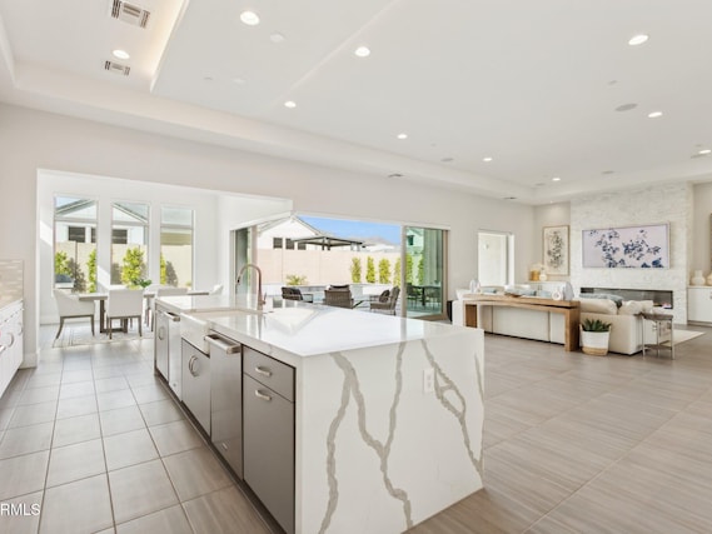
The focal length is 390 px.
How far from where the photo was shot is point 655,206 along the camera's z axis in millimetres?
8850

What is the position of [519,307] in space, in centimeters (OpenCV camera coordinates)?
(267, 65, 637)

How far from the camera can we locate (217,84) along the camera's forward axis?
4.36 meters

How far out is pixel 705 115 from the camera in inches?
212

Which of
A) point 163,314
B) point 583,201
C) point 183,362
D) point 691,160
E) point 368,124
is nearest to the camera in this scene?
point 183,362

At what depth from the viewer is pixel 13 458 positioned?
7.98 ft

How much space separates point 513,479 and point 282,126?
5.40 metres

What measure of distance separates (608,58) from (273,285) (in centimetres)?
774

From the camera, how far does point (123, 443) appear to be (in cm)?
267

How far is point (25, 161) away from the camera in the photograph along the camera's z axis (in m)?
4.64

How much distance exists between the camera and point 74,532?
177cm

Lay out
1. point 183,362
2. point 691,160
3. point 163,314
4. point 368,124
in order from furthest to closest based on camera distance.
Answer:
point 691,160
point 368,124
point 163,314
point 183,362

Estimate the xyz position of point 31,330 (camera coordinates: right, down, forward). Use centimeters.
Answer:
(-395, 78, 467)

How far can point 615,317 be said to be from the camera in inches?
218

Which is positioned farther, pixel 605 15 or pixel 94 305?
pixel 94 305

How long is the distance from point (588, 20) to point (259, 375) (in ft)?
12.6

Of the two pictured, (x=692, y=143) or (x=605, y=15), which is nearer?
(x=605, y=15)

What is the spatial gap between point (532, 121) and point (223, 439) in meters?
5.66

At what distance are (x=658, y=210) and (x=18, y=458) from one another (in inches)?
442

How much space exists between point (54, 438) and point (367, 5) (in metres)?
3.91

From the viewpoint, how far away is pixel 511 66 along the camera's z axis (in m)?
4.07

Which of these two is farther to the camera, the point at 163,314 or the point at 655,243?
the point at 655,243

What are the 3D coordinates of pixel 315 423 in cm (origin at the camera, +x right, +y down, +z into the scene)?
(-16, 62, 154)
